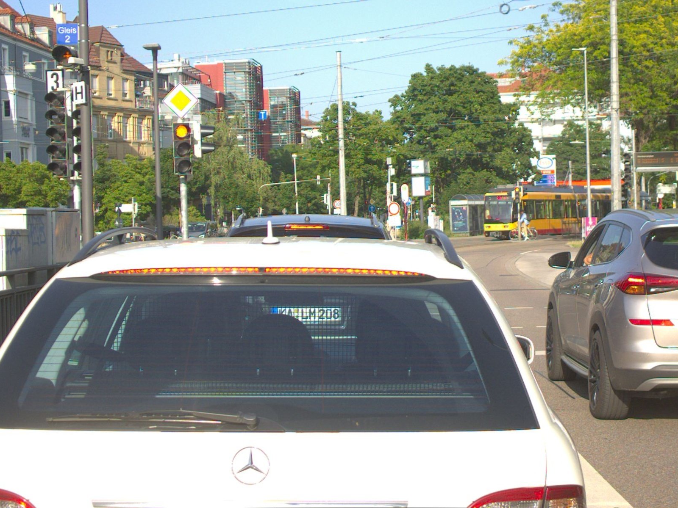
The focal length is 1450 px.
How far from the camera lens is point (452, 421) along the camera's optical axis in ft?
11.3

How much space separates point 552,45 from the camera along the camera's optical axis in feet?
230

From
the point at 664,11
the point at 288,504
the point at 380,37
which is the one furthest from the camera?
the point at 664,11

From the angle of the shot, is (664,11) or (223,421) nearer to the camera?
(223,421)

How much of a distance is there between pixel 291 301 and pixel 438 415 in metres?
0.46

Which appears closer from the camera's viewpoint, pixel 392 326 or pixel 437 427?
pixel 437 427

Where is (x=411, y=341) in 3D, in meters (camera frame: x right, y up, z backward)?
(0.17, -0.21, -3.50)

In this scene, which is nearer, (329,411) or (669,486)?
(329,411)

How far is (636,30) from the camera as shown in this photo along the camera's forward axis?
2678 inches

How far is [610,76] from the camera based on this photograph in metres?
68.5

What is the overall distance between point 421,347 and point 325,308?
300 mm

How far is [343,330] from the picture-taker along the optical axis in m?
3.45

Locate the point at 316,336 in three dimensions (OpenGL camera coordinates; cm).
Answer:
(-6, -20, -359)

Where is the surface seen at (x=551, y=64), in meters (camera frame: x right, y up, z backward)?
(10.32, 9.15, -70.15)

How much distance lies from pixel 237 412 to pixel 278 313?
261mm

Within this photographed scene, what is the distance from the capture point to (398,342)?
3547 millimetres

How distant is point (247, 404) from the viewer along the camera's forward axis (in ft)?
11.2

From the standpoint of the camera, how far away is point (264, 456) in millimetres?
3296

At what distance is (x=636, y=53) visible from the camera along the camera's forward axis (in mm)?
72562

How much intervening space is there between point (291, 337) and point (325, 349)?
91 mm

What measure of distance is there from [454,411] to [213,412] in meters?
0.61

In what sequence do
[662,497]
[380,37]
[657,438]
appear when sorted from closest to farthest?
[662,497] → [657,438] → [380,37]

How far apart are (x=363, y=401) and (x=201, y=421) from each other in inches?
30.5
